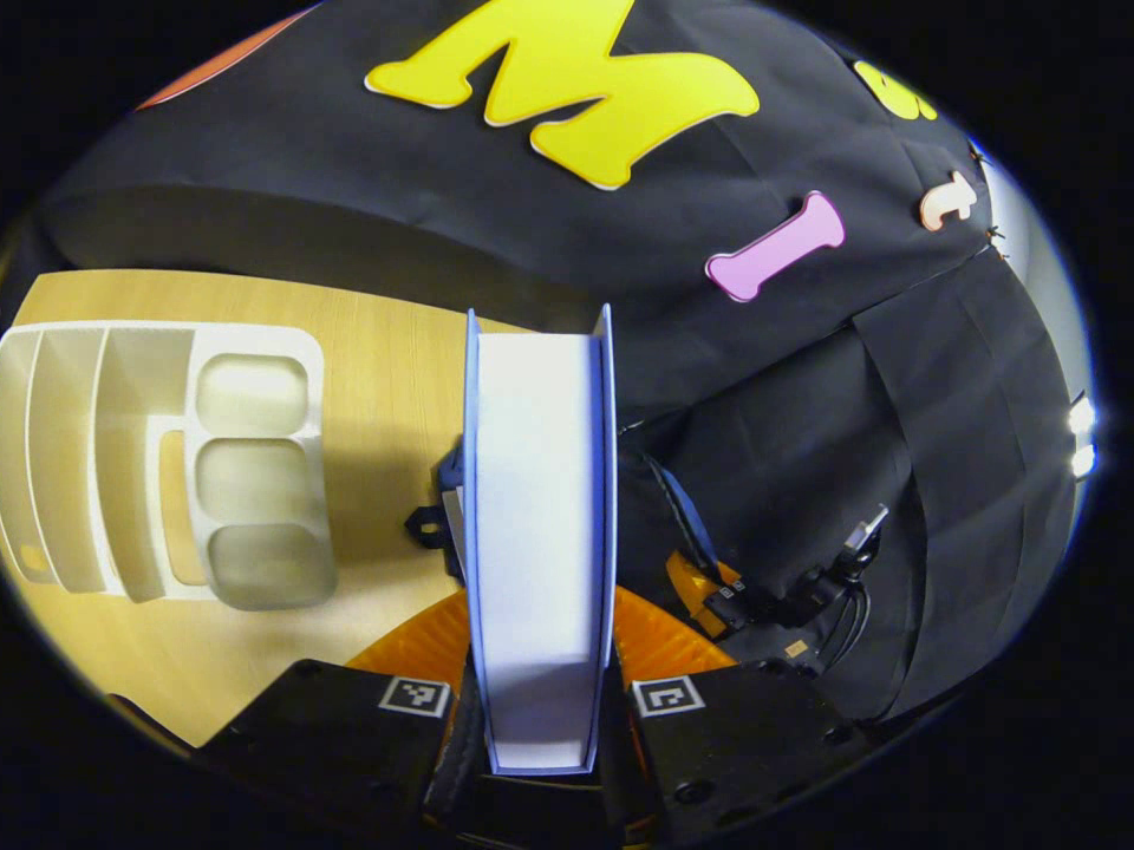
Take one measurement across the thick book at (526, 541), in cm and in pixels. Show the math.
True size ≈ 4.3 cm
Opposite edges: (460, 543), (615, 540)
Size in the image = sqrt((615 - 460)^2 + (543 - 540)^2) = 155 px
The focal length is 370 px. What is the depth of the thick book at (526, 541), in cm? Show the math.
Distance from the camera = focal length * true size / size in the image = 370 * 4.3 / 155 = 10.3 cm
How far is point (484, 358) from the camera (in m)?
0.106
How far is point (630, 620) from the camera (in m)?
0.111
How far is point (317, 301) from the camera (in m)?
0.430
